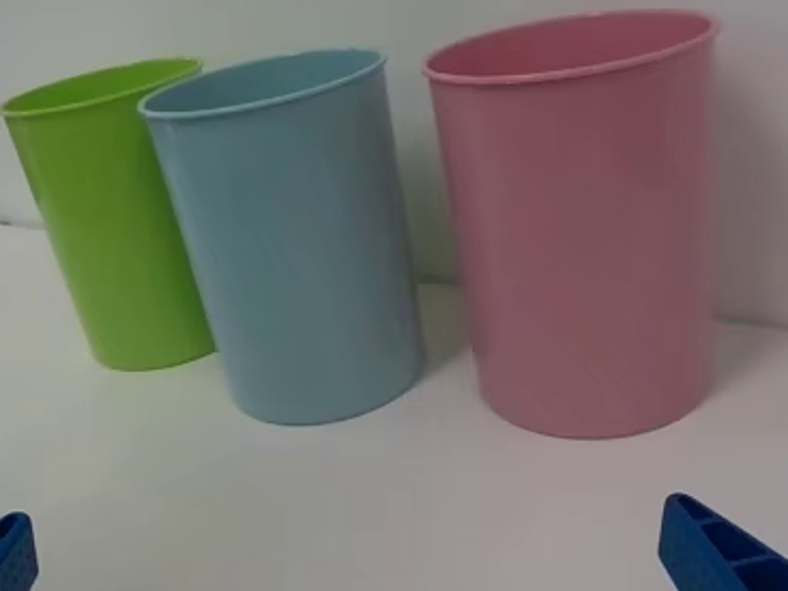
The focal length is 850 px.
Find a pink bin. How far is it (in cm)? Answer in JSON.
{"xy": [578, 241], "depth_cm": 45.7}
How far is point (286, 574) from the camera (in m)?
0.451
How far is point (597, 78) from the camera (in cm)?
41.1
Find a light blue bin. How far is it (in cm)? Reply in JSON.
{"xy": [297, 241], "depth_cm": 52.3}
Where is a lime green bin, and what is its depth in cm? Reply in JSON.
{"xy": [108, 218], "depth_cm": 64.2}
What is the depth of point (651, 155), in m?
0.436
